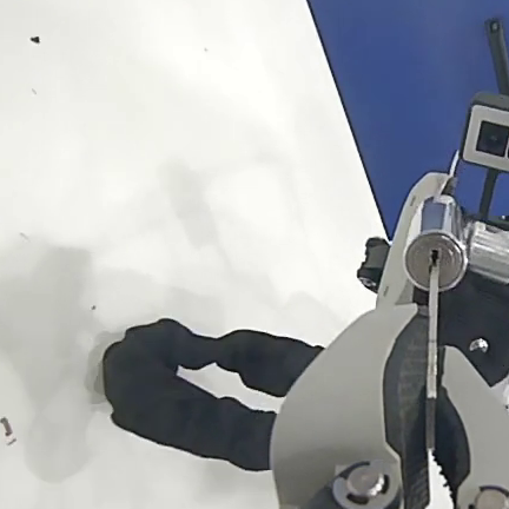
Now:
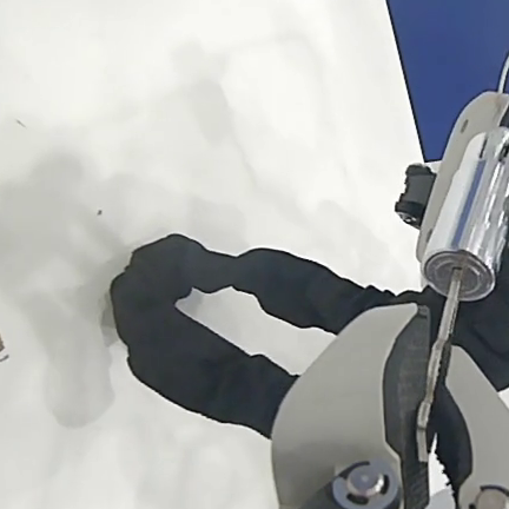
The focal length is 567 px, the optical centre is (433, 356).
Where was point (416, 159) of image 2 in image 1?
[375, 232]
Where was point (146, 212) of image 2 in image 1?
[137, 306]
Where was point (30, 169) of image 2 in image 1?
[32, 275]
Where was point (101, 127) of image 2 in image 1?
[94, 235]
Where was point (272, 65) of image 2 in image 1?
[242, 168]
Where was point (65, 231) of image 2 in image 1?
[64, 327]
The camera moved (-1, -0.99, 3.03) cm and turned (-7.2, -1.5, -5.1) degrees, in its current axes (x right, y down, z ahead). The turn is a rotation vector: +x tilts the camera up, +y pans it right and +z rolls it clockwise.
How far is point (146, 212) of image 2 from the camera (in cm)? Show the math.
Same point in image 1: (137, 306)
Lens distortion: too large to triangulate
Depth ~ 28.4 cm
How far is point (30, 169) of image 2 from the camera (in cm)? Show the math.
Same point in image 1: (32, 275)
Lens distortion: too large to triangulate
Depth ~ 22.7 cm
